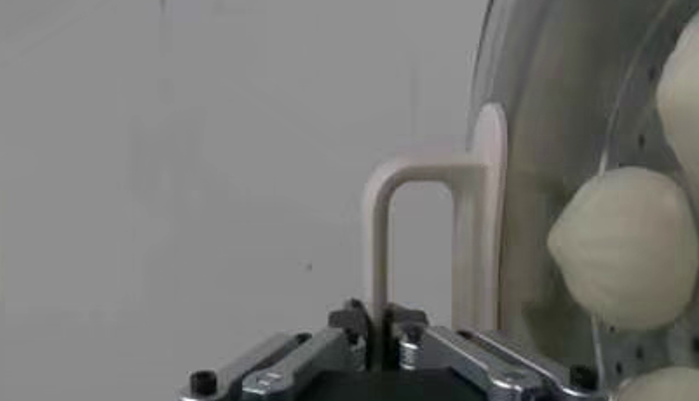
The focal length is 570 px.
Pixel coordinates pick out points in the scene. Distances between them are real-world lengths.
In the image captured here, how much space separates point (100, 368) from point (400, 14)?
0.413m

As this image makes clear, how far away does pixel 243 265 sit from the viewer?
1.688 feet

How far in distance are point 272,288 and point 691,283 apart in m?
0.353

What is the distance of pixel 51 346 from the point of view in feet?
1.673

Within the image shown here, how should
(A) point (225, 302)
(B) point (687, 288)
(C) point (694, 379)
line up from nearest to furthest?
(C) point (694, 379) < (B) point (687, 288) < (A) point (225, 302)

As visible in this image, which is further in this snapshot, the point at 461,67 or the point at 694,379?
the point at 461,67

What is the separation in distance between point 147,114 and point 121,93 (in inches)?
1.10

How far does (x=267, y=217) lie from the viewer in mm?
509

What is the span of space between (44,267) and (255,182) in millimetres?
199

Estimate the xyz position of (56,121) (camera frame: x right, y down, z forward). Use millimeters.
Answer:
(-249, -68, 482)

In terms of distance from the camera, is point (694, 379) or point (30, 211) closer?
point (694, 379)

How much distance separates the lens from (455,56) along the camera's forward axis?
1.632 ft

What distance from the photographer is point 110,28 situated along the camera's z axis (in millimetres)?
476

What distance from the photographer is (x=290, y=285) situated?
519 mm

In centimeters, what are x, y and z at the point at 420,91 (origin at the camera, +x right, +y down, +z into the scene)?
(6.3, -9.6, 50.1)

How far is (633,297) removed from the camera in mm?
251

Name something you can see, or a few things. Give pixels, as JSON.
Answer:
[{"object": "clear glass cover", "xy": [549, 65]}]

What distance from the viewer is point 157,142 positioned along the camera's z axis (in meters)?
0.492
